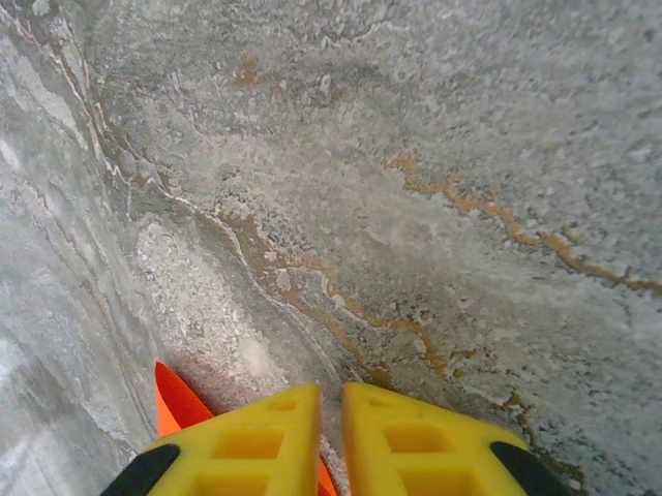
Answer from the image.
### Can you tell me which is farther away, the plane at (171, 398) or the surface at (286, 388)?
plane at (171, 398)

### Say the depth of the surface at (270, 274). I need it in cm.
10.3

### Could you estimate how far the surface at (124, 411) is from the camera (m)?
0.186

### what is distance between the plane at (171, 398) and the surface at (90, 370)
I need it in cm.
10.1

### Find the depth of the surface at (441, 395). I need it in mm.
79

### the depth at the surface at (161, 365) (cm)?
14.6

